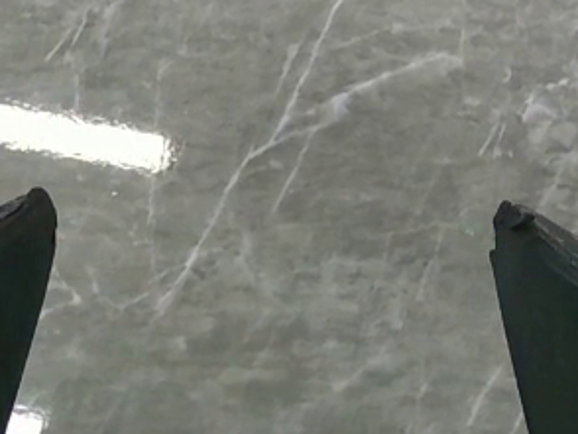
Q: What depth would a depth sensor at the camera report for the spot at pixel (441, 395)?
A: 48.5 cm.
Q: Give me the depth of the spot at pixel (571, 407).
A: 10.9 cm.
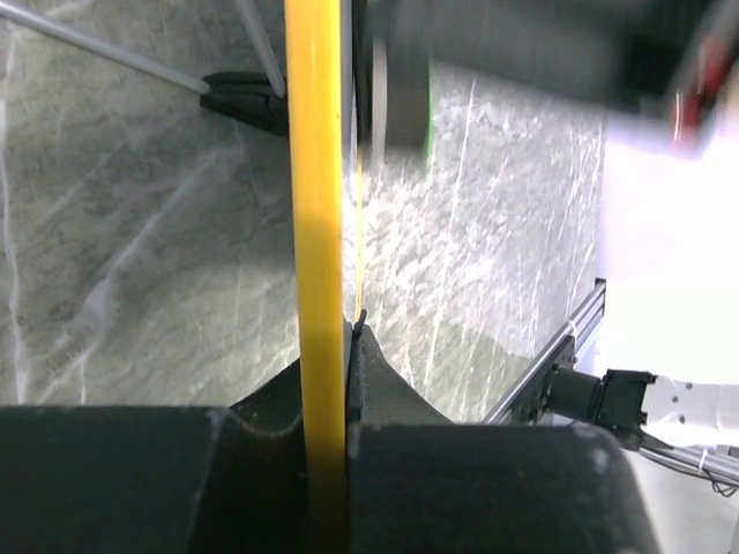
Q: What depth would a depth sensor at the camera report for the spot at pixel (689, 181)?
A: 66.0 cm.
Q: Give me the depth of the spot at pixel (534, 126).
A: 46.1 cm.
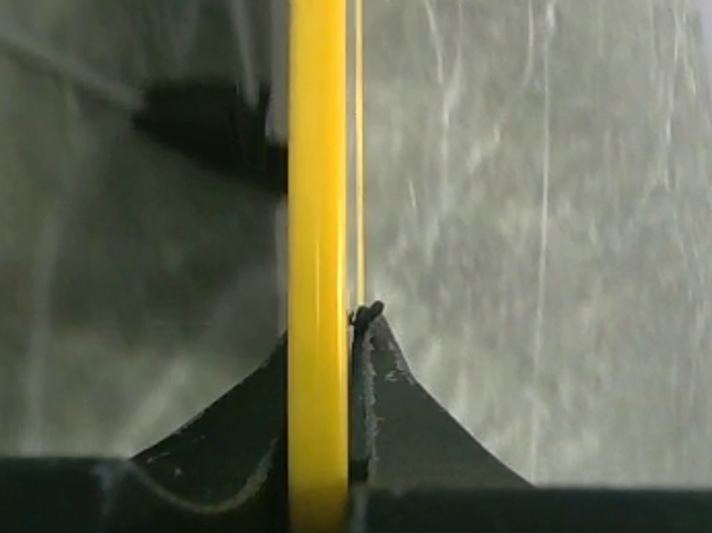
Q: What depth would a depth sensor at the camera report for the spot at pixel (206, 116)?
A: 24.2 cm.
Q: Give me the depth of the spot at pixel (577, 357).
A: 48.0 cm.
